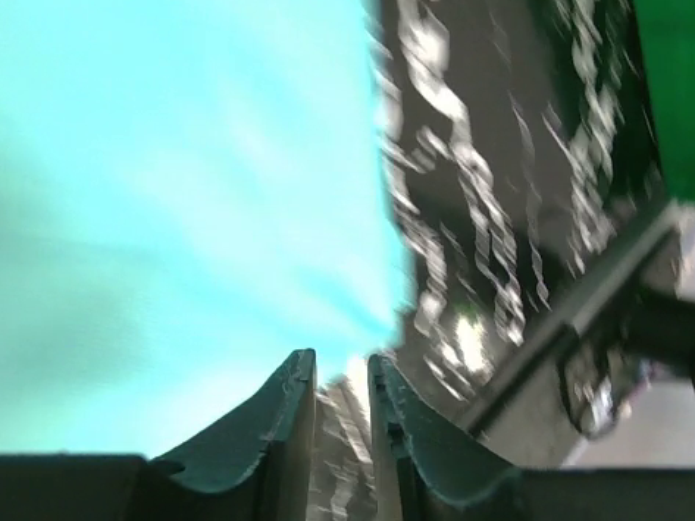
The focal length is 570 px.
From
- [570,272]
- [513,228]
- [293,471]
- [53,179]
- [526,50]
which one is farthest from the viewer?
[570,272]

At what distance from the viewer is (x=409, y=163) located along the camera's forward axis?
27.6cm

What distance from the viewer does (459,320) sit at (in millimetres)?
330

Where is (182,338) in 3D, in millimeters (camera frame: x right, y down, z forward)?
(-60, 29, 208)

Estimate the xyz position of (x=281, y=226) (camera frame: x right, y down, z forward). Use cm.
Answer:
(-2.6, -1.3, 22.6)

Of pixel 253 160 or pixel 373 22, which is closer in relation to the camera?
pixel 253 160

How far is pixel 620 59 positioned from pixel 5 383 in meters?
0.402

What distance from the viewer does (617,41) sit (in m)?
0.384

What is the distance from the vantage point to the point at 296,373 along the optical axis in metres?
0.124

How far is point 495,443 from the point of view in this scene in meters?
0.384

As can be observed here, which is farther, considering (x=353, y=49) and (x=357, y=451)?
(x=357, y=451)

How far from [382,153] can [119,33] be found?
0.123 m

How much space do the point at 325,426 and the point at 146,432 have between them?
0.095 meters

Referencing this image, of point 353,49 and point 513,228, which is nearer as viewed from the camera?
point 353,49

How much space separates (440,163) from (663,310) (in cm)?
26.7

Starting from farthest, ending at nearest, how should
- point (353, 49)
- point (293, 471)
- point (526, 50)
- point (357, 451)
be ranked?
point (526, 50)
point (357, 451)
point (353, 49)
point (293, 471)

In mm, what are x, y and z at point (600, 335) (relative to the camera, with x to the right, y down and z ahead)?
(198, 59, 445)

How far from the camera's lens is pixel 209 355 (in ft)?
0.711

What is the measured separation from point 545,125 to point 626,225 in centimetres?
15.8

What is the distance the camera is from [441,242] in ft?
0.999

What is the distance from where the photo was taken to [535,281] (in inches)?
14.91

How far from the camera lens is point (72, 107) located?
171mm
